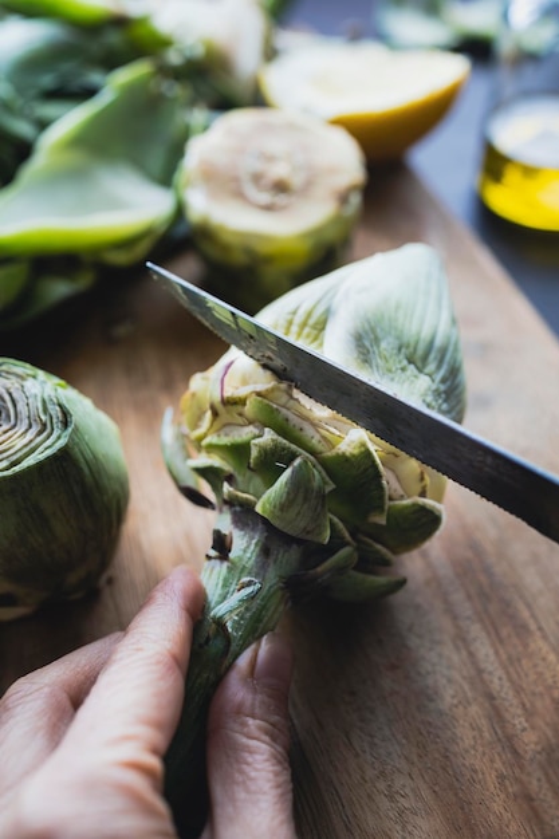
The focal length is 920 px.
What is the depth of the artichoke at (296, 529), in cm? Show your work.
Endpoints: (421, 244), (178, 817)
Actual size: about 16.8 cm
Size in pixels = sqrt((421 - 178)^2 + (817 - 244)^2) = 622 px
Depth = focal length * actual size / size in pixels = 920 * 16.8 / 622 = 24.8 cm
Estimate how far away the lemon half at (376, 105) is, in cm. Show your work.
Endpoints: (258, 77), (451, 104)
Actual size: about 9.7 cm
Size in pixels = sqrt((451 - 258)^2 + (104 - 77)^2) = 195 px
Depth = focal length * actual size / size in pixels = 920 * 9.7 / 195 = 45.8 cm
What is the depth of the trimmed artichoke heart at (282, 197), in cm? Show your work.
Endpoints: (252, 108), (252, 312)
Actual size: about 8.4 cm
Size in pixels = 312 - 108 = 204 px
Depth = focal length * actual size / size in pixels = 920 * 8.4 / 204 = 37.9 cm
